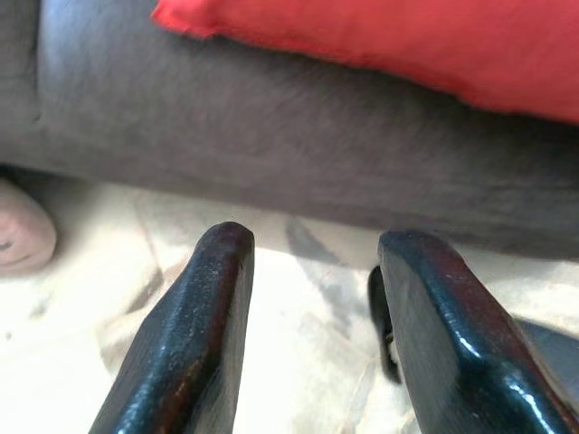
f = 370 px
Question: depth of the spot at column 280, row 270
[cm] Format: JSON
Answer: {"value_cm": 66.4}

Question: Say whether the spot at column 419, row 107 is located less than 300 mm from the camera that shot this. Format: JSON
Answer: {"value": true}

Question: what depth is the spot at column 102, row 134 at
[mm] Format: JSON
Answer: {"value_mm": 296}

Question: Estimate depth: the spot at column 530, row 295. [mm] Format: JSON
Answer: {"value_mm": 621}

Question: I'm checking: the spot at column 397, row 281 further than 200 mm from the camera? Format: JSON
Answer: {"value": false}

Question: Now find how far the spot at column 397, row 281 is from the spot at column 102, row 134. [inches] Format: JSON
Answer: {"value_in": 11.3}

